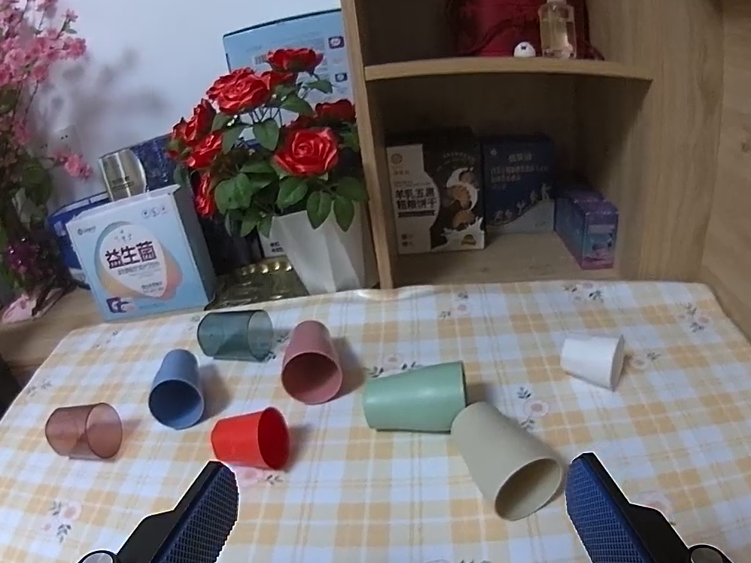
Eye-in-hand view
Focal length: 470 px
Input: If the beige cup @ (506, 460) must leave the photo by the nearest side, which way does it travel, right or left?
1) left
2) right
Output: 2) right
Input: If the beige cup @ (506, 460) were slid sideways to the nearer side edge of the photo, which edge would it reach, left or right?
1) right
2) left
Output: 1) right
